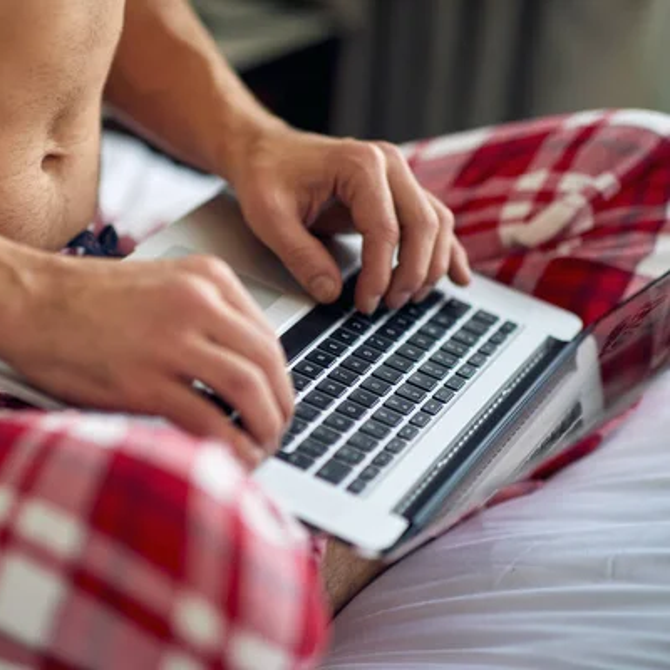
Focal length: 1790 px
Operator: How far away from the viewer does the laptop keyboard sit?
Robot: 1.22 m.
